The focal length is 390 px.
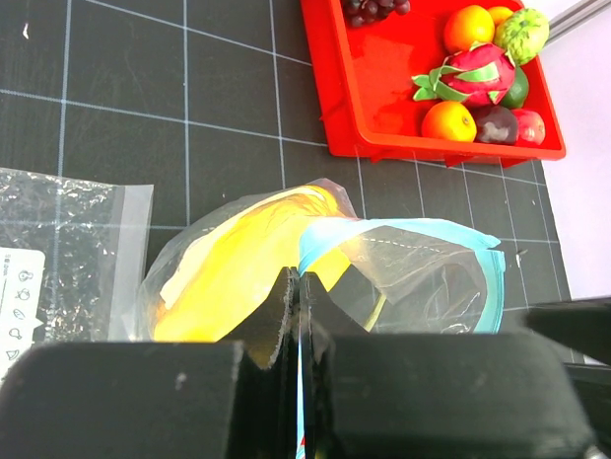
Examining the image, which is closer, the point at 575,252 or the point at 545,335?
the point at 545,335

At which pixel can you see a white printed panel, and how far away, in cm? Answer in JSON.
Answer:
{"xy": [17, 300], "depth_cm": 28.4}

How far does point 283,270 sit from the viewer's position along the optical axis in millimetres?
149

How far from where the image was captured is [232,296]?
0.216 m

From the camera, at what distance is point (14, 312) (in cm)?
28.1

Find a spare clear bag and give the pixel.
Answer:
(81, 222)

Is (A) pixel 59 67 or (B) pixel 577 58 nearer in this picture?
(A) pixel 59 67

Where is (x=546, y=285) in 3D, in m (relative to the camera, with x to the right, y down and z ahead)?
(0.410, 0.096, 0.648)

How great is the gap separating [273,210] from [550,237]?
2.127 feet

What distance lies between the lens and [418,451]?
0.029 m

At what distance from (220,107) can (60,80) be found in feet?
0.469

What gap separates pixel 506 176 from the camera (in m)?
0.659

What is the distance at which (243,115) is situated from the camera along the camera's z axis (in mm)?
420

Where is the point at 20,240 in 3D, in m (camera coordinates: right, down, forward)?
(-0.217, 0.008, 0.293)

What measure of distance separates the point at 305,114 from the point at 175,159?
0.169m

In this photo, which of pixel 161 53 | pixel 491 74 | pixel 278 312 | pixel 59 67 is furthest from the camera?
pixel 491 74

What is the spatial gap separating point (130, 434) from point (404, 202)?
51.0cm

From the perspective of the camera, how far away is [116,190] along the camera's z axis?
0.337 meters

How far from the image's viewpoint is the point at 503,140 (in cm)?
55.7

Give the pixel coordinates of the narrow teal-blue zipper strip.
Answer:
[416,228]
